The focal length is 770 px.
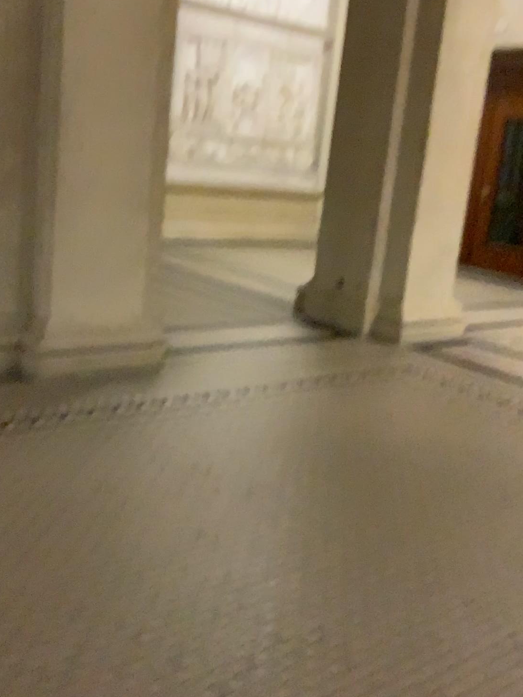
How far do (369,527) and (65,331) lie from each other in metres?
1.90

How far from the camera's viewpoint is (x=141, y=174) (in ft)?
12.6

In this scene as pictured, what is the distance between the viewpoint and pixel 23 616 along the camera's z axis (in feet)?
6.26

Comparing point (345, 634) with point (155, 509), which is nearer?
point (345, 634)

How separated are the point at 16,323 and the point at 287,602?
7.27 feet

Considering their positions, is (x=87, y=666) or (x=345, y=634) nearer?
(x=87, y=666)

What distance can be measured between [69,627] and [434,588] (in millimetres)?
1028

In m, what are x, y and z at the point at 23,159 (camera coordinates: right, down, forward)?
(-1.15, -0.91, 3.63)

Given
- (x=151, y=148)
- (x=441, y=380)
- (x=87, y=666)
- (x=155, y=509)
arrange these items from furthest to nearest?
(x=441, y=380) > (x=151, y=148) > (x=155, y=509) > (x=87, y=666)

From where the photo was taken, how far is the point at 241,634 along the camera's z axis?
6.37ft

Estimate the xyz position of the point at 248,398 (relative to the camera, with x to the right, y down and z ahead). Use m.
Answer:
(-0.07, 0.25, 3.83)

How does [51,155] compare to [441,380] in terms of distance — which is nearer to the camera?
[51,155]

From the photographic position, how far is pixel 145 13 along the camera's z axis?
12.1 feet

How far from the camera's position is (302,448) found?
3.23 m

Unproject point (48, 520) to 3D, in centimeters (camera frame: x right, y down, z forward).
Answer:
(-66, 53, 240)

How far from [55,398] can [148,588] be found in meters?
1.61

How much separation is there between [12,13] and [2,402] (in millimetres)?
1800

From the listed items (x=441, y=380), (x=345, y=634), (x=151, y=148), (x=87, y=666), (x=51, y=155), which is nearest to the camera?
(x=87, y=666)

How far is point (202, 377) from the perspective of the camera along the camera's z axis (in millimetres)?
4087

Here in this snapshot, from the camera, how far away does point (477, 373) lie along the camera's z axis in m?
4.75

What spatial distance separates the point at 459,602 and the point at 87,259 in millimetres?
2402

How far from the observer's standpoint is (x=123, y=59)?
3625 mm

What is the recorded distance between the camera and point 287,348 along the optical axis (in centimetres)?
485
